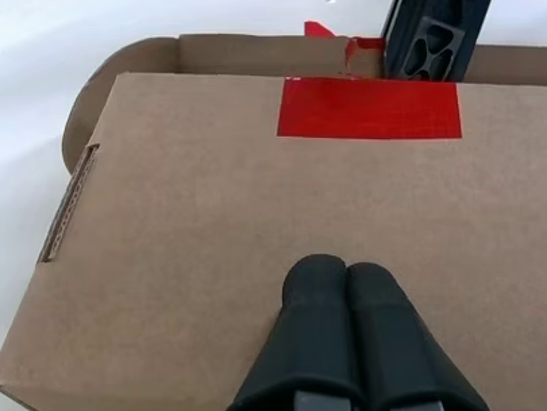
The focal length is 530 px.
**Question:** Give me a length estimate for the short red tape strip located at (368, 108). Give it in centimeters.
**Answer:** 4.3

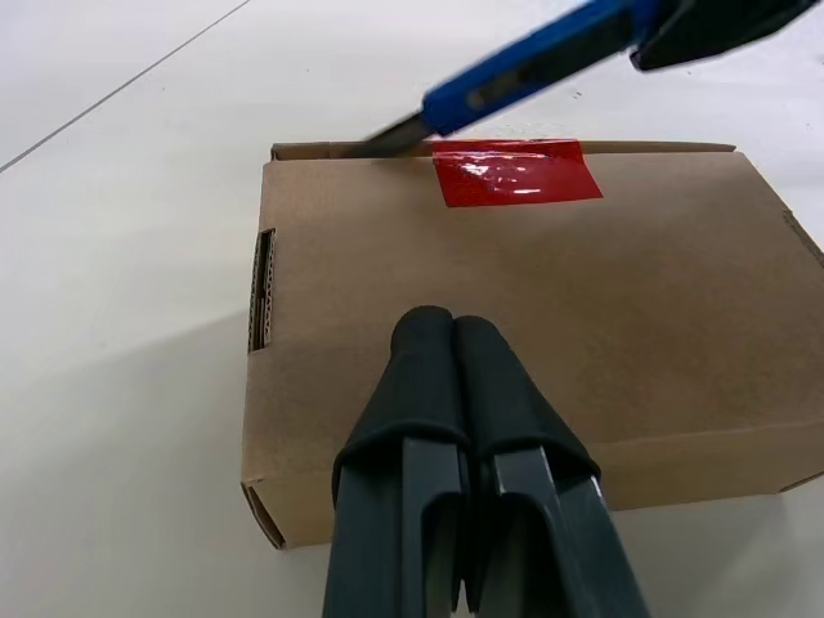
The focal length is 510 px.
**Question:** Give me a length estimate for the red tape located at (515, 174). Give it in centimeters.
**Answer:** 4.4

